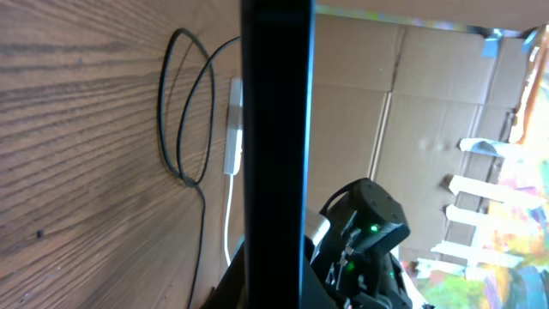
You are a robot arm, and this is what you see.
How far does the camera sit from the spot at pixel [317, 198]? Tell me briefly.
Approximately 103 centimeters.
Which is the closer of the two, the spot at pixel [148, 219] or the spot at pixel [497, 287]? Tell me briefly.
Looks like the spot at pixel [148, 219].
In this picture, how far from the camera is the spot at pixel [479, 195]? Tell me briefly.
The depth is 97 centimeters.
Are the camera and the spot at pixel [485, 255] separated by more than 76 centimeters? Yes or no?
yes
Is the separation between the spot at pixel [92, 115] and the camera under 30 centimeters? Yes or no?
yes
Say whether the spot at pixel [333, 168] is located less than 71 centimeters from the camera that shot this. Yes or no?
no
